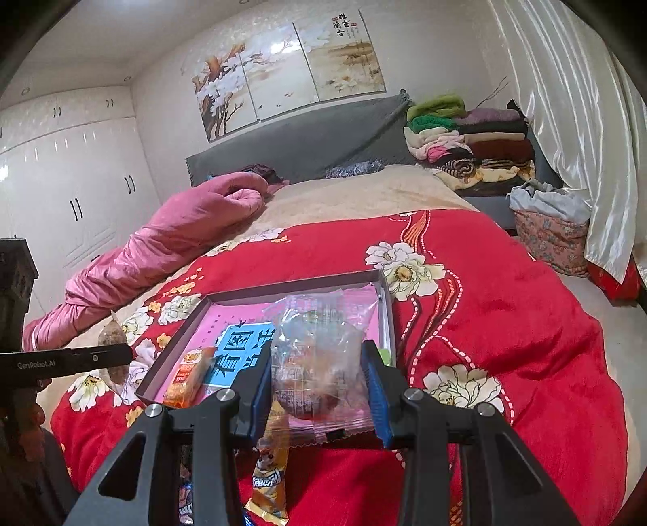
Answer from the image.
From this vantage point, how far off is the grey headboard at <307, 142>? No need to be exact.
Approximately 1840 mm.
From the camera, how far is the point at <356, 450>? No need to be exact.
Approximately 158 mm.
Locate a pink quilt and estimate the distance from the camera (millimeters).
<170, 239>, 734 mm
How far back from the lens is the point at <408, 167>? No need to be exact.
Approximately 1445 mm.
